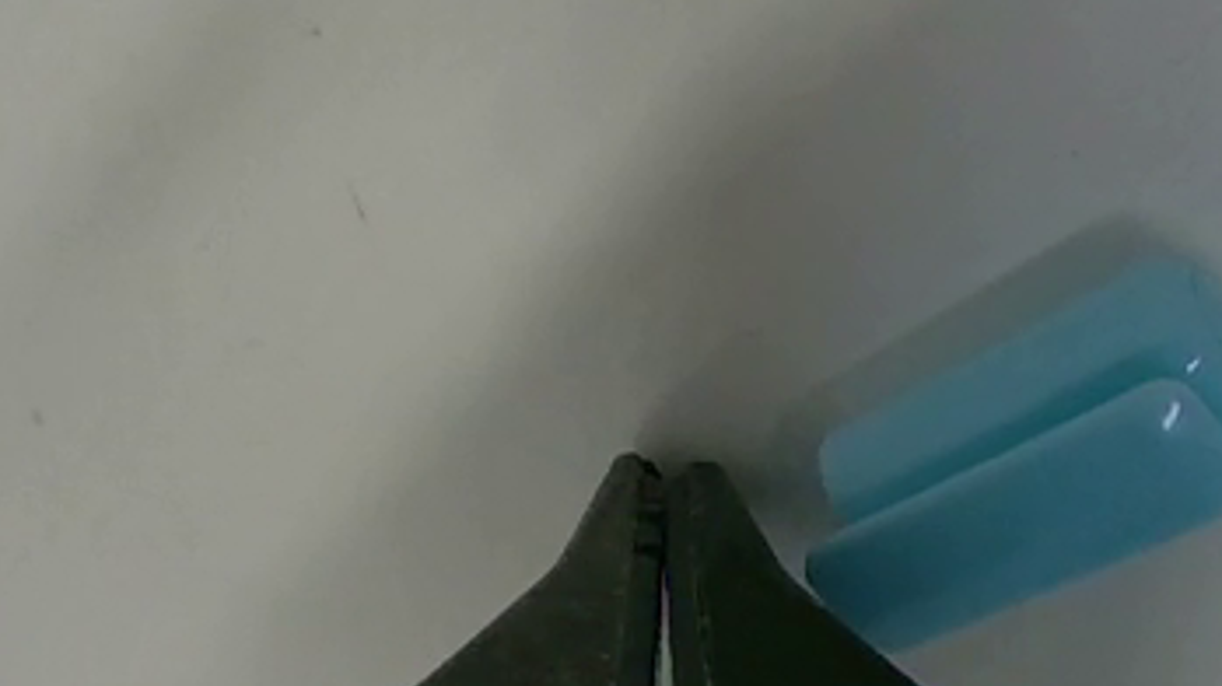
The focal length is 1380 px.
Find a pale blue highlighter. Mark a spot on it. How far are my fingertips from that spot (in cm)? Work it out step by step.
Where the fingertips would meet: pixel (664, 488), depth ≈ 14.9 cm
Pale blue highlighter: pixel (1122, 421), depth ≈ 11.3 cm
Ahead = object depth − fingertip depth = 11.3 − 14.9 = -3.6 cm
Right of the fingertips ≈ 3.8 cm
Down from the fingertips ≈ -1.1 cm
Total distance = √(ahead² + right² + down²) = √((-3.6)² + 3.8² + (-1.1)²) = 5.3 cm
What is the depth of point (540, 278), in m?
0.14
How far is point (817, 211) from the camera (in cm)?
12.8
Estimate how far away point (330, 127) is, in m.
0.14
